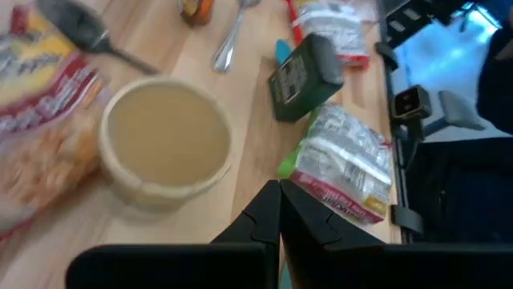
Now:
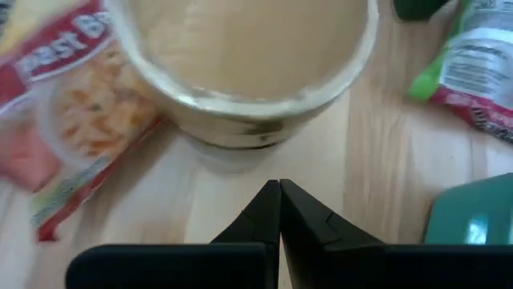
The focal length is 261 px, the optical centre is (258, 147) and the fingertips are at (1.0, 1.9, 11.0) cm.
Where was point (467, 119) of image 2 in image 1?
[312, 192]
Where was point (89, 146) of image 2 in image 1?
[22, 196]
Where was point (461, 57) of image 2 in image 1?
[307, 152]
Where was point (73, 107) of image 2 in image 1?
[20, 164]
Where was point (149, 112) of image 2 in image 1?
[81, 169]
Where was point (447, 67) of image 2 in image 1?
[300, 157]
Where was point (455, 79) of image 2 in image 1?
[304, 166]
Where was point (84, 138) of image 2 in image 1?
[22, 189]
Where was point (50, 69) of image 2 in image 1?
[9, 133]
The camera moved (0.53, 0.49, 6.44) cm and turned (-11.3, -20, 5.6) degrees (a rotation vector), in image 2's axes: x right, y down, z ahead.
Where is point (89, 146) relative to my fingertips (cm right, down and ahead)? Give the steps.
In image 1: (22, 196)
Lens distortion: small
Corrected for the turn = (22, 196) rotated by (11.3, 20, -5.6) degrees = (157, 153)
Disparity in x = 157 - 89 = 68 px
Pixels from centre = 157 - 258 = -101 px
Depth = (focal length × move right - pixels from centre × move ahead) / disparity = (261 × 0.53 - (-101) × 6.44) / 68 = (138.33 - (-650.44)) / 68 = 788.77 / 68 = 11.6 cm
Right of the camera = (x - centre x) × depth / focal length = (89 - 258) × 11.6 / 261 = -7.5 cm
Down from the camera = (y - centre y) × depth / focal length = (146 - 147) × 11.6 / 261 = 0.0 cm
Offset = (right, down, depth) - fingertips = (-7.5, 0.0, 11.6) - (1.0, 1.9, 11.0) = (-8.5, -1.9, 0.6) cm
Between the fingers? no
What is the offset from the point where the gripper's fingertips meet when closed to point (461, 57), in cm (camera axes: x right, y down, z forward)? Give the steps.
In image 1: (307, 152)
Lens distortion: small
Corrected for the turn = (307, 152) rotated by (11.3, 20, -5.6) degrees = (412, 86)
Disparity in x = 412 - 461 = -49 px
Pixels from centre = 412 - 258 = 154 px
Depth = (focal length × move right - pixels from centre × move ahead) / disparity = (261 × 0.53 - 154 × 6.44) / (-49) = (138.33 - 991.76) / (-49) = -853.43 / (-49) = 17.4 cm
Right of the camera ≈ 13.8 cm
Down from the camera ≈ -6.1 cm
Offset = (right, down, depth) - fingertips = (13.8, -6.1, 17.4) - (1.0, 1.9, 11.0) = (12.8, -8.0, 6.4) cm
Between the fingers? no
